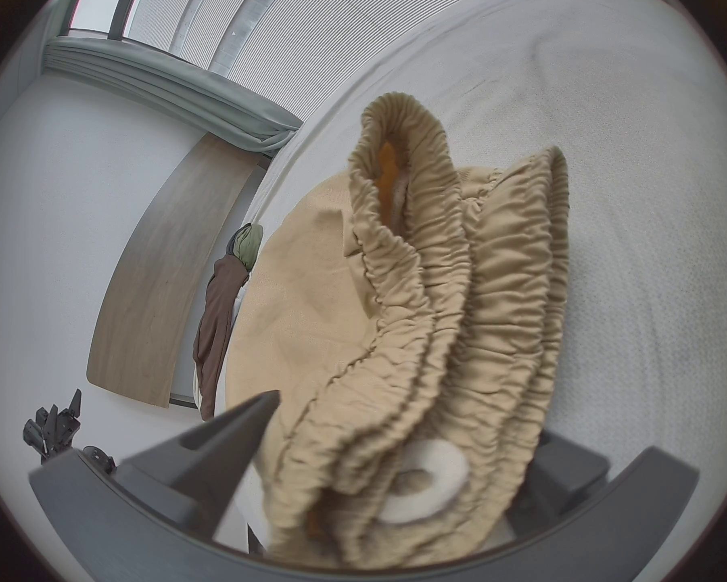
greater camera distance (pixel column 313, row 224, pixel column 234, row 156):
pixel column 234, row 156
farther target (pixel column 245, row 194, pixel column 210, row 311):
pixel column 245, row 194
viewer distance to pixel column 256, row 241:
45.1 cm
straight-line distance pixel column 245, row 194 to pixel column 256, row 241:
81.8 cm
distance camera to pixel column 233, row 216:
95.4 cm
camera depth of pixel column 200, row 249:
81.9 cm
